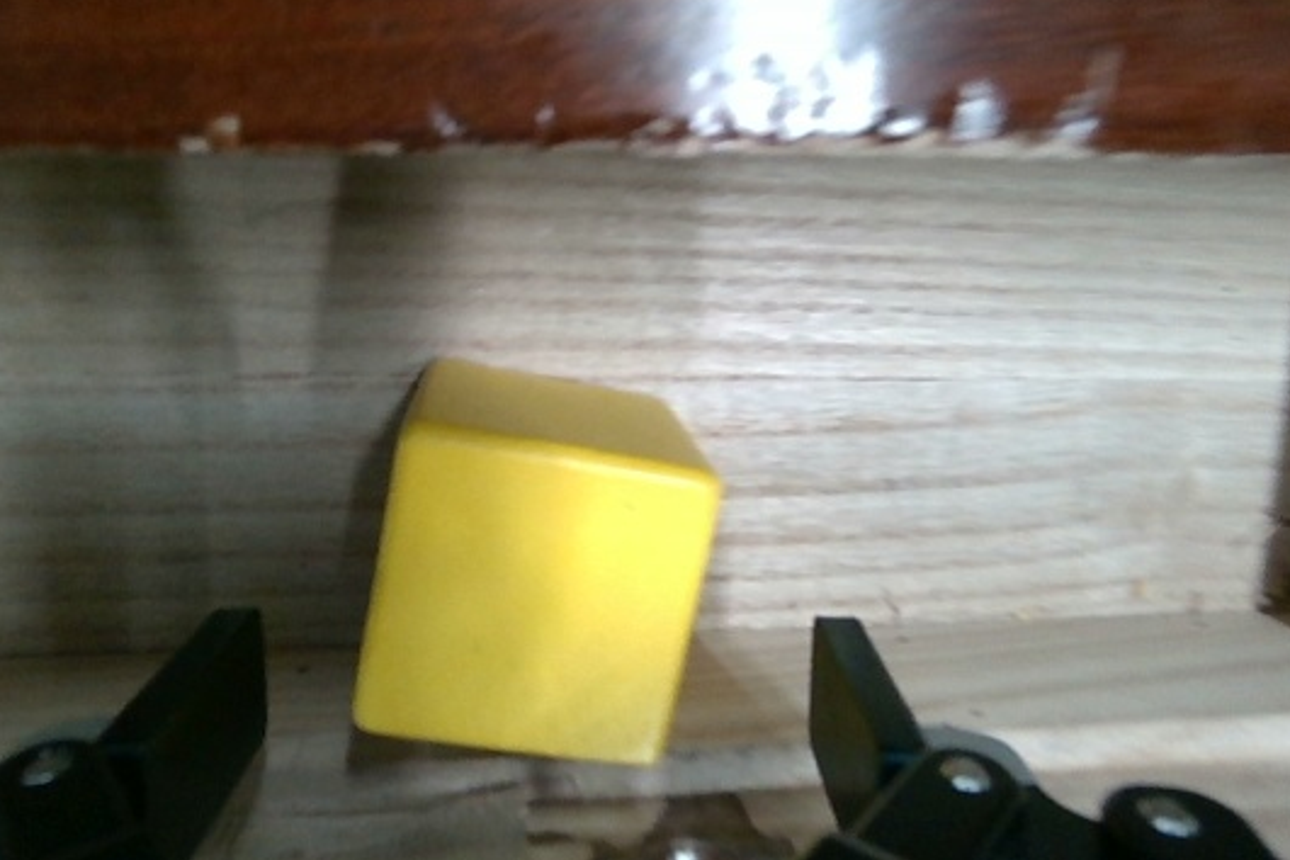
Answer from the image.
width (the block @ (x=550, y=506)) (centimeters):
4.9
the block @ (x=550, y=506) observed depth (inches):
5.6
